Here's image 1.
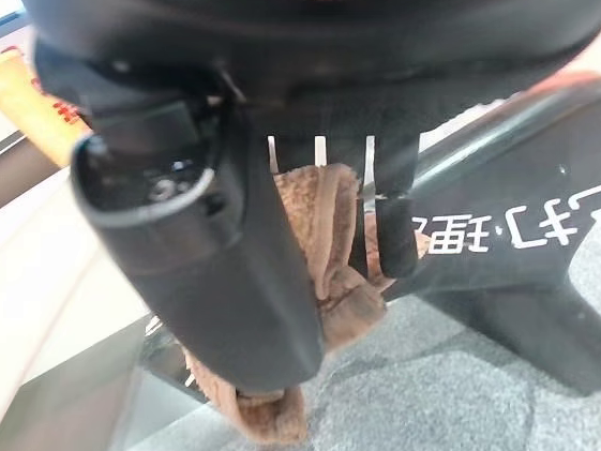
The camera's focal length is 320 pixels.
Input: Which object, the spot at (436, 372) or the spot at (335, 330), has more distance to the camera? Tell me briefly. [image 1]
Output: The spot at (436, 372) is farther.
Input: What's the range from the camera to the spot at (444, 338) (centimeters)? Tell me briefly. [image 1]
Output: It's 46.9 cm away.
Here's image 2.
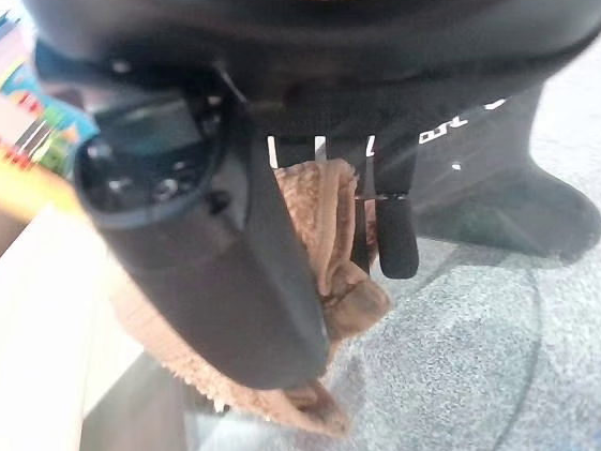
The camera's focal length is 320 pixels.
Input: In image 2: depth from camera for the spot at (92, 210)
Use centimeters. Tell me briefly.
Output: 6.8 cm, roughly.
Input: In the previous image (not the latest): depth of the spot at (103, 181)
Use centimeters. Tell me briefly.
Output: 7.1 cm or so.
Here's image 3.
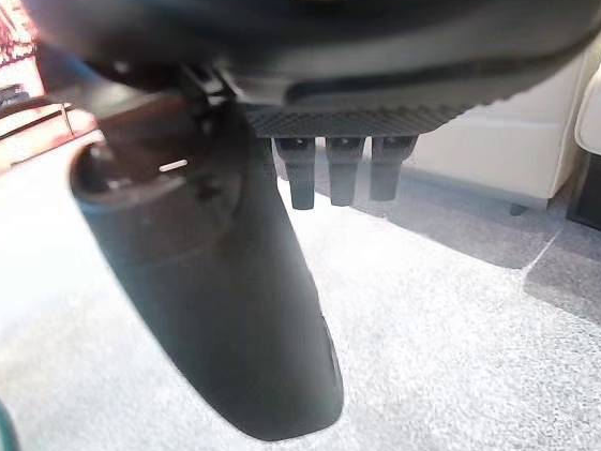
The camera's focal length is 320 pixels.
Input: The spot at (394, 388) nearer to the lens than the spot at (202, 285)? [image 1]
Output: no
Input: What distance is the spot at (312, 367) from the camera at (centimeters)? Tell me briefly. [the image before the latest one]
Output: I'd say 10.6 cm.
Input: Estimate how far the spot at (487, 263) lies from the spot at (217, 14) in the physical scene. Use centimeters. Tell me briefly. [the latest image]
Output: ~65.7 cm
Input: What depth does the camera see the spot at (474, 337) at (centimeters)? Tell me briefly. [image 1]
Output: 45.0 cm from the camera.
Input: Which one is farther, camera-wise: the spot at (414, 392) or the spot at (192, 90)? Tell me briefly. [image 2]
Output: the spot at (414, 392)
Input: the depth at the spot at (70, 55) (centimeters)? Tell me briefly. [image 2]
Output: Maybe 5.5 cm.
